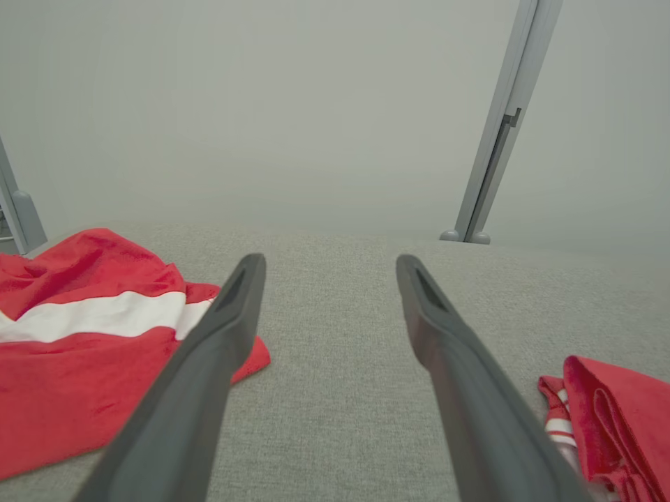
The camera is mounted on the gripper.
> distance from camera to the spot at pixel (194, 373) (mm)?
I'd say 67 mm.
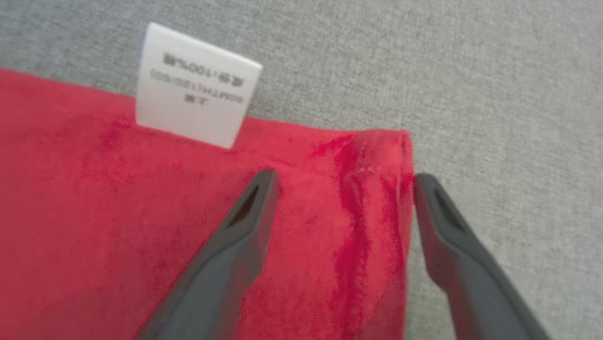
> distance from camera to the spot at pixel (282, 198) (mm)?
I'd say 107 mm.
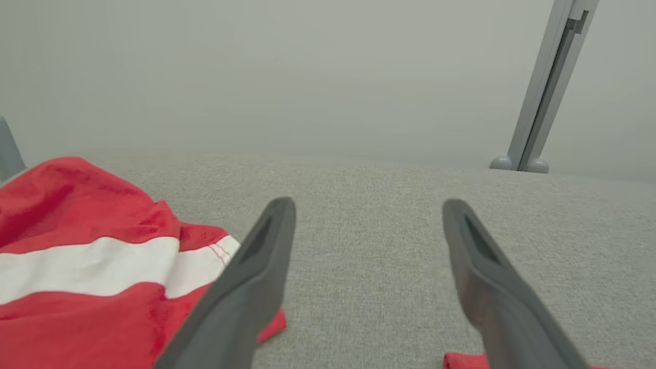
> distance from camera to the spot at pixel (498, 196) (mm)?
I'd say 349 mm.
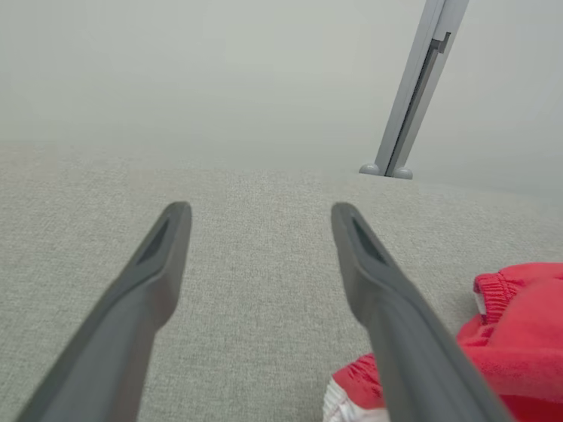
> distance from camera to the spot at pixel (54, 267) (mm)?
I'd say 252 mm.
